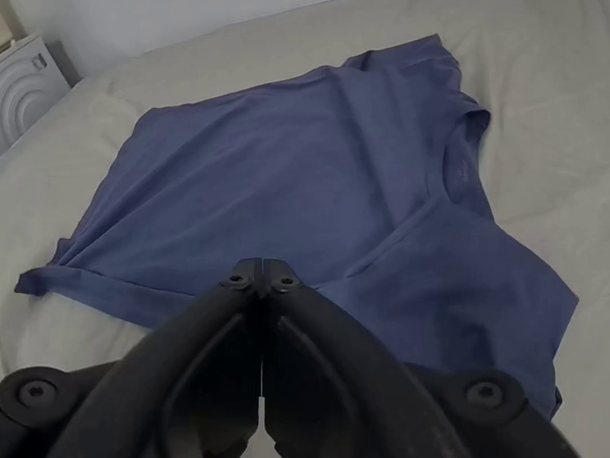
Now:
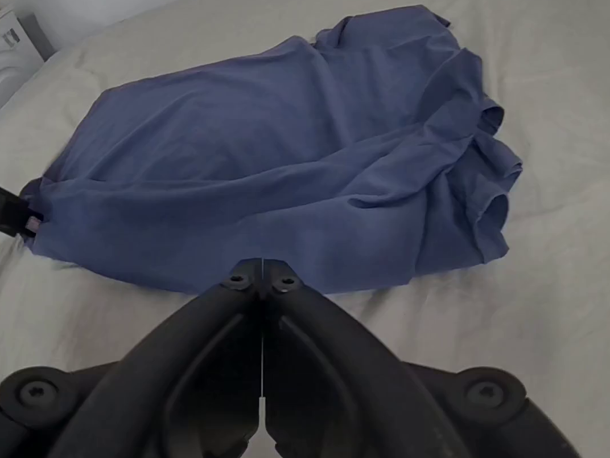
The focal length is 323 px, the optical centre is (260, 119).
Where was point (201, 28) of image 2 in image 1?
[232, 63]
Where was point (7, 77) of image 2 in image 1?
[34, 99]
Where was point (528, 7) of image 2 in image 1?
[527, 43]
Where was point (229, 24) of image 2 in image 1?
[259, 59]
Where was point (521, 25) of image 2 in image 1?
[520, 60]
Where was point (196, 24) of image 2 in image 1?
[226, 58]
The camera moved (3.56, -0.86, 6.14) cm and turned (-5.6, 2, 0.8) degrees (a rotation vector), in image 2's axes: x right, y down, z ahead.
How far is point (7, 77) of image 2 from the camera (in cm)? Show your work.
Same point in image 1: (34, 99)
Lens distortion: too large to triangulate
Depth ~ 116.5 cm
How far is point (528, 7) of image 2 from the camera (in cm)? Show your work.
Same point in image 1: (527, 43)
Lens distortion: too large to triangulate
Depth ~ 34.8 cm
